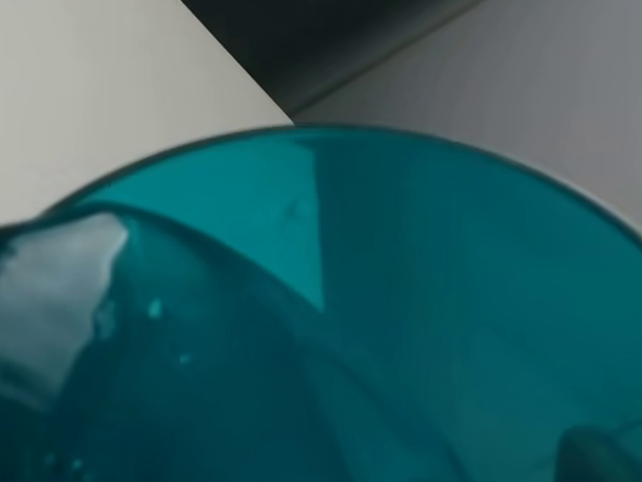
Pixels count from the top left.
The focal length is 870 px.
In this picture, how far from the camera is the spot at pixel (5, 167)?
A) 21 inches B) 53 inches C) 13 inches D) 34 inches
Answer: C
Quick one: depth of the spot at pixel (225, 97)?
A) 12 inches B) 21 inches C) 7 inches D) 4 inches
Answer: B
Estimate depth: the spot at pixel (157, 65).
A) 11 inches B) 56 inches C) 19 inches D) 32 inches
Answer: C
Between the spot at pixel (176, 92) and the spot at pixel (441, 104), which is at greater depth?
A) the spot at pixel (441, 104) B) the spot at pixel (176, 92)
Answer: A
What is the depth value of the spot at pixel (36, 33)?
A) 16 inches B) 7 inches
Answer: A
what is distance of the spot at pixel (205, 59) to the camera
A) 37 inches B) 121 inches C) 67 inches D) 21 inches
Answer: D
